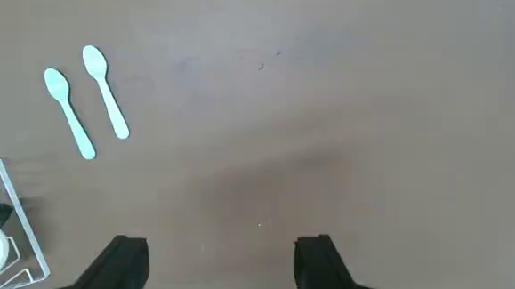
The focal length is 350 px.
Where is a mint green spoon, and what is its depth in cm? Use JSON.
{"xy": [56, 82], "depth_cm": 55.3}
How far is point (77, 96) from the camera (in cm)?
56.2
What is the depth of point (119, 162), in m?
0.58
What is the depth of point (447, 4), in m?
0.56
